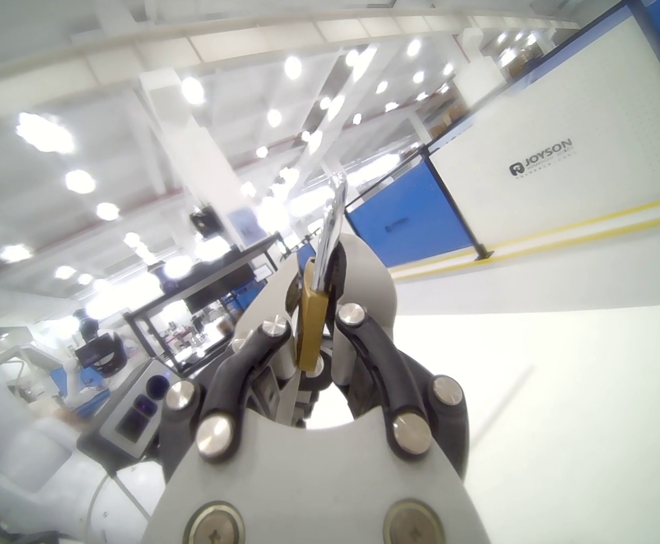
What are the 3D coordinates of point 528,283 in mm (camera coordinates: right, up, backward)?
(1260, -80, -1663)

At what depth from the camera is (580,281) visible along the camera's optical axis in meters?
1.38

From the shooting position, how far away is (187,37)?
1.99m

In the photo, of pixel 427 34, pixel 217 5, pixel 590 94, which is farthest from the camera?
pixel 427 34

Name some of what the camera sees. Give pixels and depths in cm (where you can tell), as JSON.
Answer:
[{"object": "brass padlock", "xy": [310, 321], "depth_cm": 11.0}, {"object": "silver shackle", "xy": [330, 227]}]

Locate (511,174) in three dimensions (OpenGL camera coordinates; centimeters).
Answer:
(136.7, 73.2, -192.8)

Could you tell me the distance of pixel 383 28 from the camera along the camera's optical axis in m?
2.99

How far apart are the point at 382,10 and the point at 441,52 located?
5.390 ft

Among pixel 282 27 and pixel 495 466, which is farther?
pixel 282 27

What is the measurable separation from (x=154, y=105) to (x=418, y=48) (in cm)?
398.5

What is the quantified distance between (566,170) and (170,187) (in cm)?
474.9

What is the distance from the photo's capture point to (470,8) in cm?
381.2

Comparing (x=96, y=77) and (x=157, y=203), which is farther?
(x=157, y=203)

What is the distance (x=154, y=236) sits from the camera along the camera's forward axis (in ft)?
15.50

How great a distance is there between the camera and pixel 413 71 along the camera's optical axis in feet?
14.29

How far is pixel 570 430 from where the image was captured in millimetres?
272

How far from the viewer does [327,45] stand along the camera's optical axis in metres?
2.63

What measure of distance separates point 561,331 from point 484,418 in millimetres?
193
